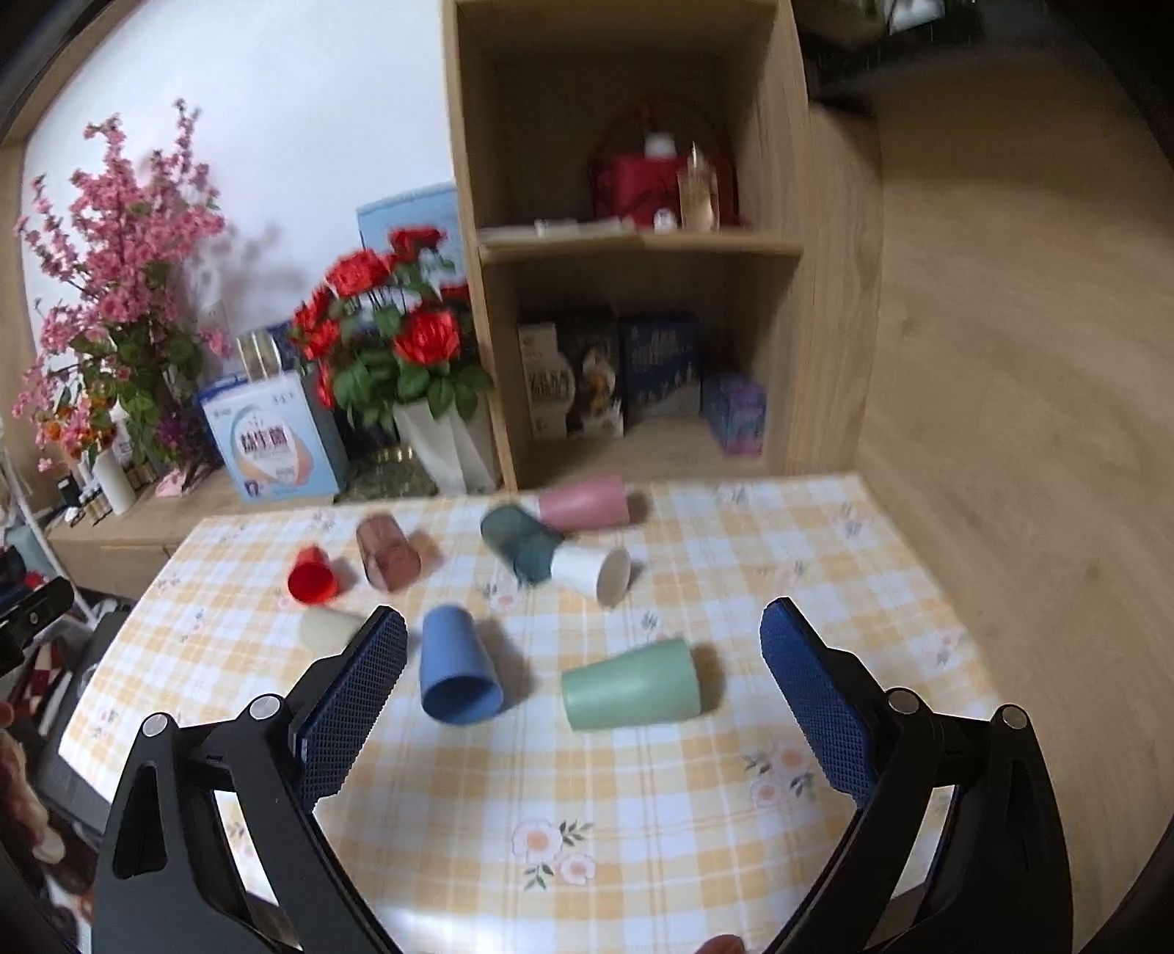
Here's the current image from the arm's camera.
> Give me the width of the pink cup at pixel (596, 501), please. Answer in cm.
6.0 centimetres
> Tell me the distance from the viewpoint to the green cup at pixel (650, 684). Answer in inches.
Depth: 12.9 inches.
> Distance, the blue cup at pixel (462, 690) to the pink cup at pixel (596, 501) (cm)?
Roughly 27.6 centimetres in a straight line.
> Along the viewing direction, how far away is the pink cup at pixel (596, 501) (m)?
Depth: 0.557 metres.
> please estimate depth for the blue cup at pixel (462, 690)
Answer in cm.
Depth: 39.3 centimetres.
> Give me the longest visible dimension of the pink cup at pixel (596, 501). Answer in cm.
That's around 11.0 centimetres.
